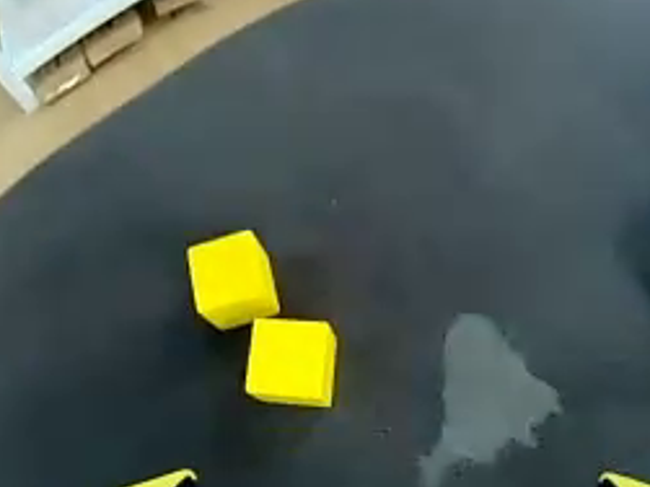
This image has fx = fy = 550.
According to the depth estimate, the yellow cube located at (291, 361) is 20.8 centimetres from the camera.
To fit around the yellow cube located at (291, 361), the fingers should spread 3.4 centimetres.
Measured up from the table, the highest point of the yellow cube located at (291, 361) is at 2.9 centimetres.
